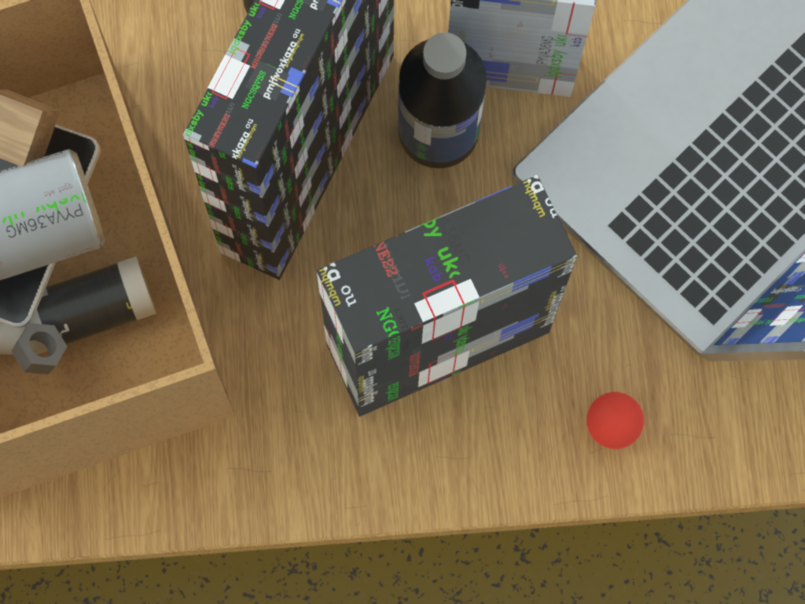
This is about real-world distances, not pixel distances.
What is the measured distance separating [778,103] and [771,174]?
0.194ft

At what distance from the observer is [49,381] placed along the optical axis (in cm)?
144.4

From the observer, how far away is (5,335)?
141.2cm

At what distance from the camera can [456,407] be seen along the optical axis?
1.445 m

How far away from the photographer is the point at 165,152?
1492mm

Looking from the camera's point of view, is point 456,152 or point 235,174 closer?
point 235,174

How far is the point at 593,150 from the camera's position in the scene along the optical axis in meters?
1.483

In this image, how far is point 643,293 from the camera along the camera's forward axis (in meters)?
1.455

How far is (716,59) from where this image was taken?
1502mm

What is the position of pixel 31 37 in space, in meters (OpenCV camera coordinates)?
(-0.271, -0.193, 1.398)

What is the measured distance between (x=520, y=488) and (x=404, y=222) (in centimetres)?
22.5

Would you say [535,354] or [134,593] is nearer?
[535,354]

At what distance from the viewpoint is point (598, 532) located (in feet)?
7.189

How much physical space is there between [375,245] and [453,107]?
17.4 centimetres

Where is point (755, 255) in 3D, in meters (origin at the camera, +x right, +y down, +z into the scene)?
(0.270, -0.035, 1.462)

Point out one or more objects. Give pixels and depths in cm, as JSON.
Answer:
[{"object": "ball", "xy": [615, 420], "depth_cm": 140.0}, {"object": "bottle", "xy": [440, 101], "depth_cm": 136.8}]

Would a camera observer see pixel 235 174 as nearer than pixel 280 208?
Yes

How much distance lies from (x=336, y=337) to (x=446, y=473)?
172mm
